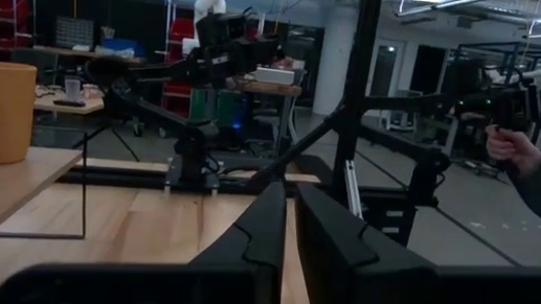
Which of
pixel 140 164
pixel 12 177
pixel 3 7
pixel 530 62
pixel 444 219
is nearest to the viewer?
pixel 12 177

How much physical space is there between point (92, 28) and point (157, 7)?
0.81 m

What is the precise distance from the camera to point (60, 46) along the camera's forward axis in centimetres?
375.5

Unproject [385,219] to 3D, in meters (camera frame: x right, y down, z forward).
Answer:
(0.288, 0.170, 0.858)

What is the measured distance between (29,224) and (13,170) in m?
0.21

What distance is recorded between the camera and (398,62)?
4.90 m

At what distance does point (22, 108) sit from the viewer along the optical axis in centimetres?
42.1

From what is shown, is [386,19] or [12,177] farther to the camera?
[386,19]

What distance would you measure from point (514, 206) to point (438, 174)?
3049 millimetres

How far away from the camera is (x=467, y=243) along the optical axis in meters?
2.39

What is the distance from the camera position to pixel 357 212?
76.4 centimetres

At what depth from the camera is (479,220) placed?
278.2 cm

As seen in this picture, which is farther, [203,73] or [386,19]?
[386,19]

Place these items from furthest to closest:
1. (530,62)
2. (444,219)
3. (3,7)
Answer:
(530,62), (3,7), (444,219)

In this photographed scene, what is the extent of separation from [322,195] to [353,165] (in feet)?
2.44

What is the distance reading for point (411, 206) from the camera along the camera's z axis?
88.2 centimetres

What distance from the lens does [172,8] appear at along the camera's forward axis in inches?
167.47

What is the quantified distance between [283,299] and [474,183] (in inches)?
156.98

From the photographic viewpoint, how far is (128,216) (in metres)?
0.64

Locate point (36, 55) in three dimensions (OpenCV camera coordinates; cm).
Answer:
(-200.1, -82.2, 280.7)

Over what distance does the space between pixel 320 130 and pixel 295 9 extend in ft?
14.89

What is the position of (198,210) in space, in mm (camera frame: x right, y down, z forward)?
(-151, 122, 707)

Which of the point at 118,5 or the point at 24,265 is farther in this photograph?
the point at 118,5
